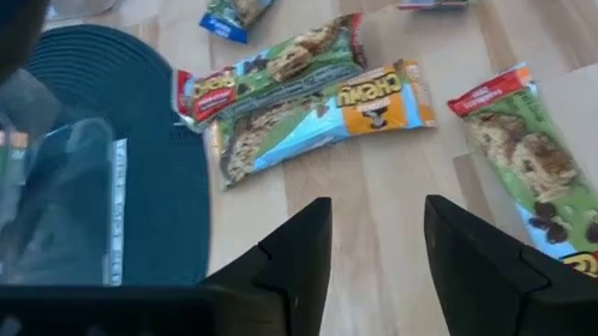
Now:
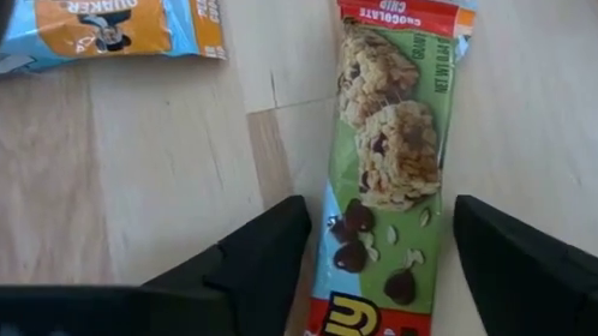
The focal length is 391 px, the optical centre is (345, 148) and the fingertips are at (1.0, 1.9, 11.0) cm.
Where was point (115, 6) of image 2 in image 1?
[379, 105]
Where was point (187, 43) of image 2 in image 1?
[417, 120]
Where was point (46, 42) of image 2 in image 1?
[346, 127]
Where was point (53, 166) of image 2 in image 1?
[345, 195]
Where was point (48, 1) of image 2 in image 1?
[347, 107]
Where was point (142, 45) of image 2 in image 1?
[394, 124]
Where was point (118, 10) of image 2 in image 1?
[381, 107]
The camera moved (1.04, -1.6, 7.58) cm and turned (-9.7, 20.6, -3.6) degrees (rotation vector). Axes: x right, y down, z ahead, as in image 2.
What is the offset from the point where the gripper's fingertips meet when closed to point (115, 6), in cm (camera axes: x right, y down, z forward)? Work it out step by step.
Same point in image 1: (379, 105)
Lens distortion: small
Without the rotation = (379, 105) rotated by (9.7, -20.6, 3.6) degrees = (239, 30)
Parallax in x = 239 - 115 = 124 px
Pixels from centre = 239 - 345 = -106 px
Depth = (focal length * move right - pixels from centre * move ahead) / parallax = (391 * 1.04 - (-106) * 7.58) / 124 = (406.64 - (-803.48)) / 124 = 1210.12 / 124 = 9.8 cm
Right of the camera = (x - centre x) * depth / focal length = (115 - 345) * 9.8 / 391 = -5.8 cm
Down from the camera = (y - centre y) * depth / focal length = (6 - 148) * 9.8 / 391 = -3.6 cm
From the fingertips = (right, down, depth) - fingertips = (-5.8, -3.6, 9.8) - (1.0, 1.9, 11.0) = (-6.8, -5.5, -1.2) cm
Is that point where the fingertips would close? no
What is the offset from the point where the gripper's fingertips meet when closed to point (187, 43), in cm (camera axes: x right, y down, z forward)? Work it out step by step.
Same point in image 1: (417, 120)
Lens distortion: small
Without the rotation = (417, 120) rotated by (9.7, -20.6, 3.6) degrees = (278, 52)
Parallax in x = 278 - 187 = 91 px
Pixels from centre = 278 - 345 = -67 px
Depth = (focal length * move right - pixels from centre * move ahead) / parallax = (391 * 1.04 - (-67) * 7.58) / 91 = (406.64 - (-507.86)) / 91 = 914.5 / 91 = 10.0 cm
Right of the camera = (x - centre x) * depth / focal length = (187 - 345) * 10.0 / 391 = -4.0 cm
Down from the camera = (y - centre y) * depth / focal length = (43 - 148) * 10.0 / 391 = -2.7 cm
From the fingertips = (right, down, depth) - fingertips = (-4.0, -2.7, 10.0) - (1.0, 1.9, 11.0) = (-5.0, -4.6, -1.0) cm
Is that point where the fingertips would close? no
